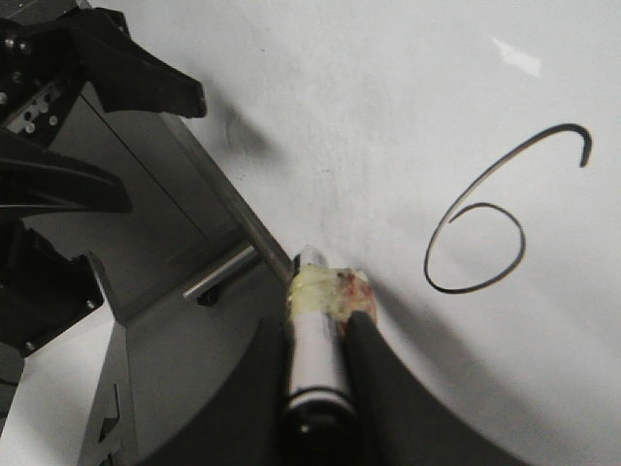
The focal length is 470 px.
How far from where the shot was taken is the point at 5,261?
0.406 m

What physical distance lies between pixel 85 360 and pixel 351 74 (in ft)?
1.290

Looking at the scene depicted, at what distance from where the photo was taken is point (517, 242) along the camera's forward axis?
0.631ft

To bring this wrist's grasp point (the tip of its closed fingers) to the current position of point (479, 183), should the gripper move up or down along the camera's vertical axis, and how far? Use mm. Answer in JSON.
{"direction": "up", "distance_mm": 48}

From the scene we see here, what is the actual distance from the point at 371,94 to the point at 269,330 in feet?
0.586

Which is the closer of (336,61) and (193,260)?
(336,61)

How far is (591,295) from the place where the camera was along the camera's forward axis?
171 mm

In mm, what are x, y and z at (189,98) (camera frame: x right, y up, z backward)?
(-66, 65, -251)

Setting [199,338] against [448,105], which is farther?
[199,338]

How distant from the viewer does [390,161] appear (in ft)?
0.803

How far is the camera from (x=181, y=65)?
0.449 meters

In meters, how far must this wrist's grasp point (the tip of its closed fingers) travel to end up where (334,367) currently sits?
0.025

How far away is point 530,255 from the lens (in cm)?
18.9

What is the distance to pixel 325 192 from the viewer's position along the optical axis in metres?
0.291

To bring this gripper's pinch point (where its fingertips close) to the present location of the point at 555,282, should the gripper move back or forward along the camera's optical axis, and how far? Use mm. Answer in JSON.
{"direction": "forward", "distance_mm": 64}

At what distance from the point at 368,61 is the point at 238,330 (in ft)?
4.129

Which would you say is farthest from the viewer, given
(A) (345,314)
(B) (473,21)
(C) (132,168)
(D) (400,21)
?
(C) (132,168)

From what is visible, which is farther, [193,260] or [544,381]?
[193,260]

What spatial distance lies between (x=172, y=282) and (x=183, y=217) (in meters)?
0.273

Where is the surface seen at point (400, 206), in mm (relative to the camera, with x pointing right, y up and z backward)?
(44, 8, -242)

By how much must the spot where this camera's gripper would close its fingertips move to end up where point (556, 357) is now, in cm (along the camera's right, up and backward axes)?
(9.2, -2.0, -6.6)

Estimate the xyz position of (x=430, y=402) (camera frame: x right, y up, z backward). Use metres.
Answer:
(0.019, -0.029, -0.077)

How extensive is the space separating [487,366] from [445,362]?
23mm

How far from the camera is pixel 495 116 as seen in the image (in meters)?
0.196

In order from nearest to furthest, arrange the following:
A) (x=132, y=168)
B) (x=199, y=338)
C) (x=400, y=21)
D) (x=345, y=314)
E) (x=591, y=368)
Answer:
(x=345, y=314)
(x=591, y=368)
(x=400, y=21)
(x=132, y=168)
(x=199, y=338)

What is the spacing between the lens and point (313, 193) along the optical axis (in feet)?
0.985

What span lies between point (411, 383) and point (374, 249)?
17.9 cm
